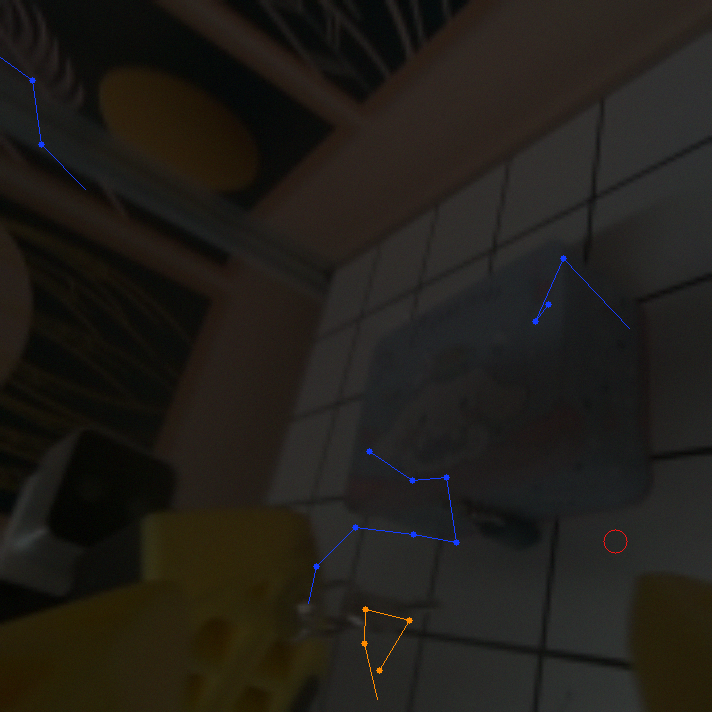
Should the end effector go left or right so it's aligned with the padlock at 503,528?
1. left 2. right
2.
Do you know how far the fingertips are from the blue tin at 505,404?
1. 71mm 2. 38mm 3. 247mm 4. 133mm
3.
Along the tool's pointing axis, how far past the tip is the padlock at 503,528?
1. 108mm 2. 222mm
2.
